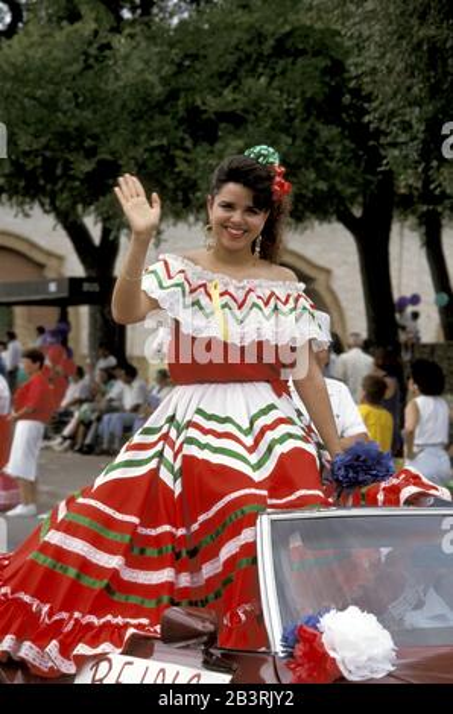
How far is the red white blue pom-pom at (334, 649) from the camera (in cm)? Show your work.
Edge pixels: (286, 645), (395, 645)
Real size ~ 29.3 cm
Size in the image = 395 - 286 = 109 px
Focal length ~ 1650 px
Depth = focal length * real size / size in the image = 1650 * 29.3 / 109 = 443.5 cm
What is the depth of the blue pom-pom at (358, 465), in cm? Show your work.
Edge pixels: (330, 473), (390, 455)
Real size ~ 22.2 cm
Size in the image = sqrt((390 - 330)**2 + (473 - 455)**2) = 63 px
Depth = focal length * real size / size in the image = 1650 * 22.2 / 63 = 581.4 cm
